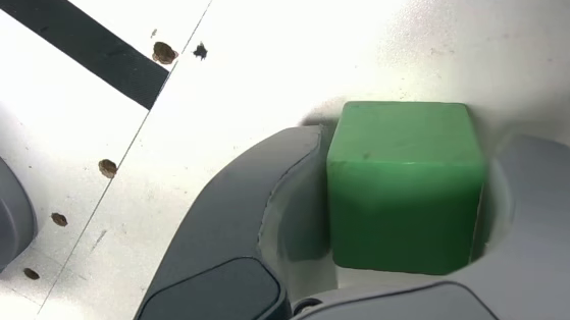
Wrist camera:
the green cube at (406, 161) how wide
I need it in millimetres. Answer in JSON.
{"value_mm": 39}
